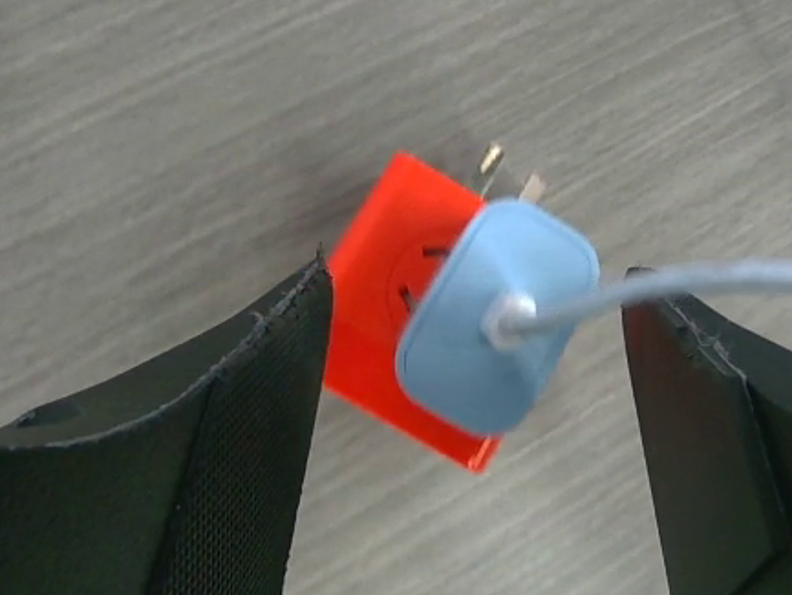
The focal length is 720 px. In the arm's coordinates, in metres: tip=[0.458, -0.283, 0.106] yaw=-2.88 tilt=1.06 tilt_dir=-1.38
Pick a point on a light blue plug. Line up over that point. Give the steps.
Light blue plug: at (516, 249)
Spot straight below the gripper: (483, 282)
Error right in the image: about 0.004 m
Error up in the image: about 0.005 m
Image right, in the arm's axes = (cos(yaw), sin(yaw)) = (cos(-2.88), sin(-2.88)) = (-0.966, -0.259)
Image up, in the arm's axes = (-sin(yaw), cos(yaw)) = (0.259, -0.966)
Move = error right * image right + error up * image up = 0.004 * (-0.966, -0.259) + 0.005 * (0.259, -0.966) = (-0.003, -0.006) m
Goal = tip + move = (0.458, -0.283) + (-0.003, -0.006) = (0.455, -0.289) m
Distance to move = sqrt((-0.003)^2 + (-0.006)^2) = 0.007 m
Lined up to begin with (within 0.02 m)? 0.007 < 0.02, so yes
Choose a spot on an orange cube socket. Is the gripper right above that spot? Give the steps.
Orange cube socket: at (417, 209)
Spot straight below the gripper: (483, 282)
Error right in the image: about -0.013 m
Error up in the image: about 0.019 m
Image right, in the arm's axes = (cos(yaw), sin(yaw)) = (cos(-2.88), sin(-2.88)) = (-0.966, -0.259)
Image up, in the arm's axes = (-sin(yaw), cos(yaw)) = (0.259, -0.966)
Move = error right * image right + error up * image up = -0.013 * (-0.966, -0.259) + 0.019 * (0.259, -0.966) = (0.017, -0.015) m
Goal = tip + move = (0.458, -0.283) + (0.017, -0.015) = (0.475, -0.298) m
Distance to move = sqrt(0.017^2 + (-0.015)^2) = 0.023 m
Lined up (within 0.02 m)? 0.023 >= 0.02, so no
